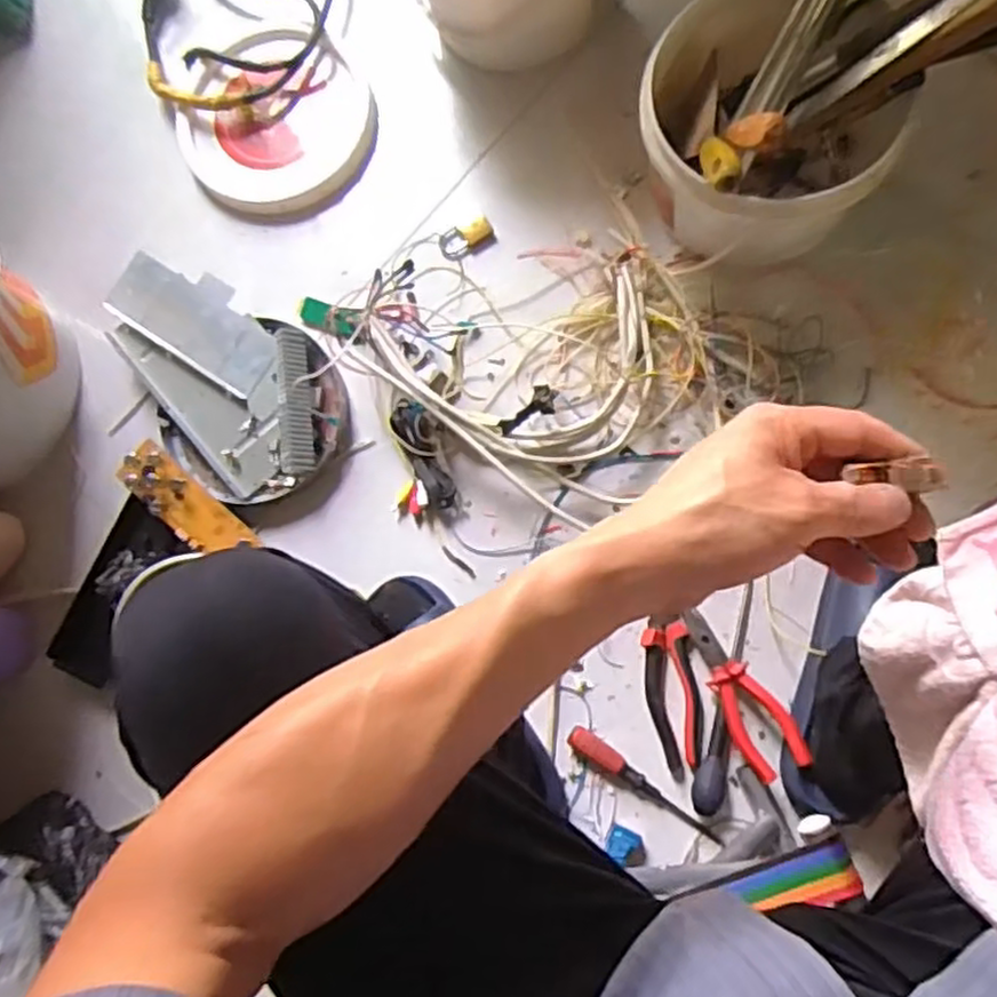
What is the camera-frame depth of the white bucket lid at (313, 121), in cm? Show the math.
Edges: (173, 122), (377, 122)
Actual size parallel to the image plane ≈ 23.4 cm
Apparent size = 377 − 173 = 204 px
Focal length ≈ 820 px
Depth = focal length × actual size / apparent size = 820 × 23.4 / 204 = 94.1 cm
